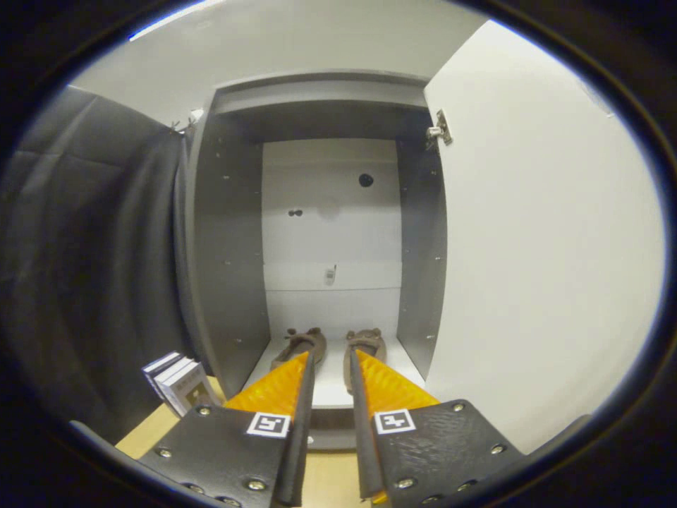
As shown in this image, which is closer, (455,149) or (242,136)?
(455,149)

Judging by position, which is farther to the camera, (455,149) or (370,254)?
(370,254)

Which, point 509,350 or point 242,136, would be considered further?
point 242,136

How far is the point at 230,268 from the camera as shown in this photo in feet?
1.169

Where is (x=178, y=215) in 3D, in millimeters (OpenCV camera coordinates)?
(-619, -180, 735)

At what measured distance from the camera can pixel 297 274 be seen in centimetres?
55.7

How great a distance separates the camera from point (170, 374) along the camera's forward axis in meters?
0.386

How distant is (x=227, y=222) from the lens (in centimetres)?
34.9

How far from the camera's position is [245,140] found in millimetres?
400

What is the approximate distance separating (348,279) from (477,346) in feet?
1.244

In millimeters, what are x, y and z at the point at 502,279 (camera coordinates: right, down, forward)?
(157, 26, 180)

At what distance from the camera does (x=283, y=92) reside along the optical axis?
0.844 ft

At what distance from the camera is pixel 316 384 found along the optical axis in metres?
0.360

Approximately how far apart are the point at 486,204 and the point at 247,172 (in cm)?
43.5

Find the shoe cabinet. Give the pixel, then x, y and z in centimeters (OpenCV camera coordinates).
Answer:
(229, 247), at (-18.2, -1.4, 35.7)

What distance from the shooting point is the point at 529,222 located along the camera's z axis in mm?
142

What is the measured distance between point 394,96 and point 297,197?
354mm

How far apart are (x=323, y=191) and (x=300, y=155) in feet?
0.418

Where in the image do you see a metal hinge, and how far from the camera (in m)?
[439, 130], 0.258 m
